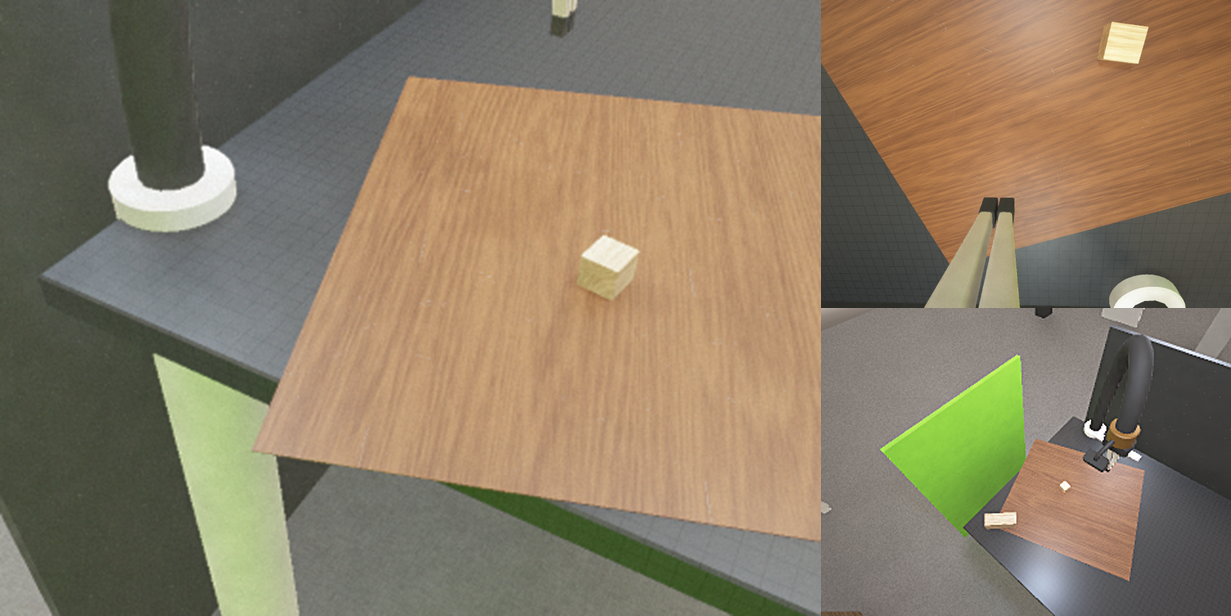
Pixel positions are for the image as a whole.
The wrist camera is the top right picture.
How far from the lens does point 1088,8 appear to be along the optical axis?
0.20 meters

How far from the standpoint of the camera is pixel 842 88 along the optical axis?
0.783ft

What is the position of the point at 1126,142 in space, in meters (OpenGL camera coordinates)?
(0.103, 0.011, -0.243)

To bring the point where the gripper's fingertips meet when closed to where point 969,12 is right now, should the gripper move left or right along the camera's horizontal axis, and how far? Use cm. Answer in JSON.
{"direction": "left", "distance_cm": 3.4}

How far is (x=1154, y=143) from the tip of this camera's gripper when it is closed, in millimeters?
185

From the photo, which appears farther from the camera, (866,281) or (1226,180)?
(866,281)

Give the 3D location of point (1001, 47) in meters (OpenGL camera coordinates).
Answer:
(-0.022, 0.097, -0.217)

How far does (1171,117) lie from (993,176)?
7.50 inches

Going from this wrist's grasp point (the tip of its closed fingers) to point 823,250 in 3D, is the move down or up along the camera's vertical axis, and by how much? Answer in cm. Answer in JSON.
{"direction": "down", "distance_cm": 10.2}

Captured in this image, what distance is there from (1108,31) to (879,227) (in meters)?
0.34

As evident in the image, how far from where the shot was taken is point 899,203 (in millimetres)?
287

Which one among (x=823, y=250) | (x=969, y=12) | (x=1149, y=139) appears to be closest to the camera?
(x=969, y=12)

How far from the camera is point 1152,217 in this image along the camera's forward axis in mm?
275

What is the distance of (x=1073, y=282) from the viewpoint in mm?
319

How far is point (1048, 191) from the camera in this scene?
269 mm

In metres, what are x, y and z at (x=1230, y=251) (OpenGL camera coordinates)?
(0.246, -0.117, -0.286)

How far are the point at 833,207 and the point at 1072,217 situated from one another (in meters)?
0.29

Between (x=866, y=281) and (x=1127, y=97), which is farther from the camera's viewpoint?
(x=866, y=281)

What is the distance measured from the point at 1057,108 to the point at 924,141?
0.14m

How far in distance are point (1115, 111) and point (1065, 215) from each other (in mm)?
130

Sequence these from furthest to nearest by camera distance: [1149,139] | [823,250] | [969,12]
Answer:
[823,250], [1149,139], [969,12]

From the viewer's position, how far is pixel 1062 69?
221 millimetres

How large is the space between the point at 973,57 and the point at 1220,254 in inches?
14.20

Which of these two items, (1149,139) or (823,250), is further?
(823,250)

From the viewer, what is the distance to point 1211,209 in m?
0.27

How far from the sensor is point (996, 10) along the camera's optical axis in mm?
206

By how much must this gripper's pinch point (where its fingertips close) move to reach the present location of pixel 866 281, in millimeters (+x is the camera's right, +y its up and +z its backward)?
(-213, -154, -205)
